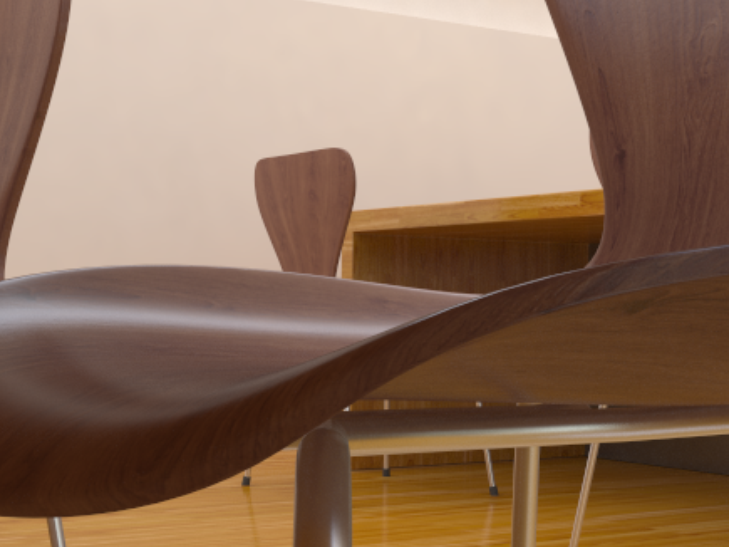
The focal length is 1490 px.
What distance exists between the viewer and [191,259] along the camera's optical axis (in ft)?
12.8

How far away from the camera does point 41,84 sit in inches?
49.8

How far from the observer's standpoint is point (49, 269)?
3706 mm

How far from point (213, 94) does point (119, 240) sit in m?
0.47

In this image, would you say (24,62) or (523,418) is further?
(24,62)

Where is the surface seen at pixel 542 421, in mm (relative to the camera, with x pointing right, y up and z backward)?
(59, -49, -490)

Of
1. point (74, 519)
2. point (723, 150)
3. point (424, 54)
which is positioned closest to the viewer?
point (723, 150)

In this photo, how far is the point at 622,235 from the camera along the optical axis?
0.63 m

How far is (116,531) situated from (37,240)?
52.7 inches

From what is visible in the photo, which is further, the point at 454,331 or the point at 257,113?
the point at 257,113

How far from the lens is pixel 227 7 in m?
3.98

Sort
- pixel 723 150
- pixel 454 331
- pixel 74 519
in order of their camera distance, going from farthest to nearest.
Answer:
pixel 74 519 > pixel 723 150 > pixel 454 331

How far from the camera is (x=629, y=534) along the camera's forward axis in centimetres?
250

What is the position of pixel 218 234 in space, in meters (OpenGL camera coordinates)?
(-0.38, 0.10, -3.96)

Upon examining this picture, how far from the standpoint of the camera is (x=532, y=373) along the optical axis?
1.10ft

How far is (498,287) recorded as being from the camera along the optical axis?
3.72 meters

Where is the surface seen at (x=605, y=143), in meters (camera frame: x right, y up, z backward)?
(0.11, 0.06, -0.65)

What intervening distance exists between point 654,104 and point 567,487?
103 inches

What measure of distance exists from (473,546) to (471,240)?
141 centimetres

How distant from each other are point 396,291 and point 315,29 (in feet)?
11.5

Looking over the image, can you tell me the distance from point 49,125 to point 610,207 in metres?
3.21

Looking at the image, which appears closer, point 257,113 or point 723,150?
point 723,150

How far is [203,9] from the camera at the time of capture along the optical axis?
3.94 metres
